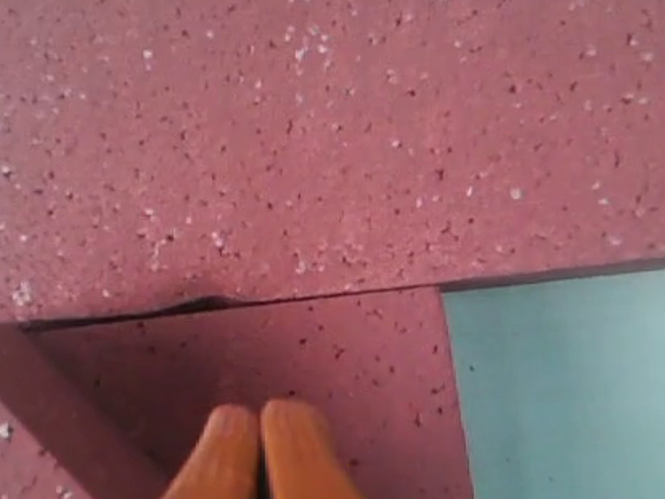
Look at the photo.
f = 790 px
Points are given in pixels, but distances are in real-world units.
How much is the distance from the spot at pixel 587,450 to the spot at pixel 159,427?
0.125 metres
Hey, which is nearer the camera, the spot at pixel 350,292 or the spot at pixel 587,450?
The spot at pixel 350,292
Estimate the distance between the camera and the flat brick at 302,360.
0.191 metres
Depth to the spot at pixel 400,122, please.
0.199 metres
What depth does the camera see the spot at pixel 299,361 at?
0.191 metres
